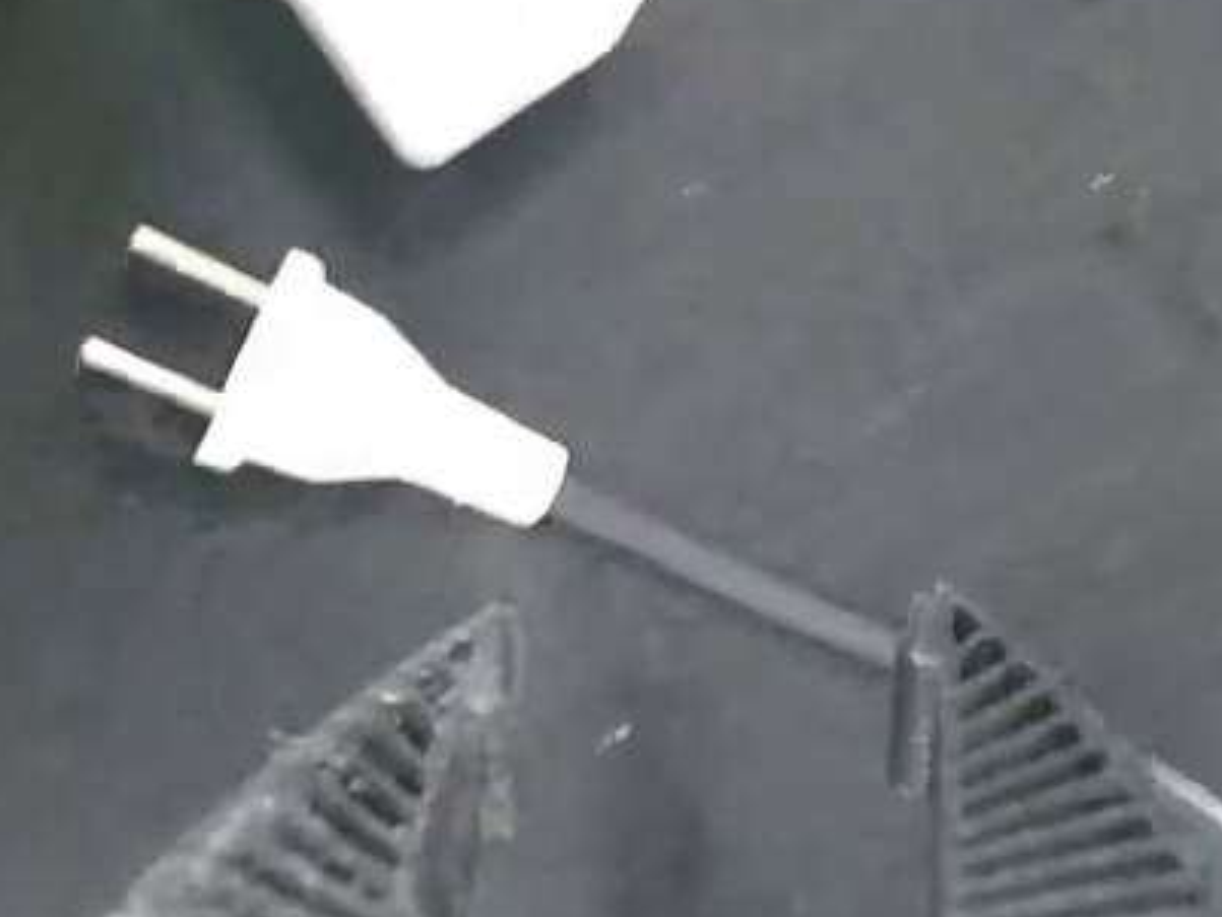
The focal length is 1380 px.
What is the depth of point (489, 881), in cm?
16.6
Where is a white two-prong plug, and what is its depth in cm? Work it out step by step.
Position in the image: (330, 400)
Edge pixels: (311, 481), (345, 292)
Span in the image = sqrt((345 - 311)^2 + (481 - 292)^2) = 192 px
Physical span: about 2.2 cm
Depth = focal length * physical span / span in the image = 1380 * 2.2 / 192 = 15.8 cm
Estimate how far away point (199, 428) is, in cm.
15.5
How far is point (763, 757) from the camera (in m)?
0.172
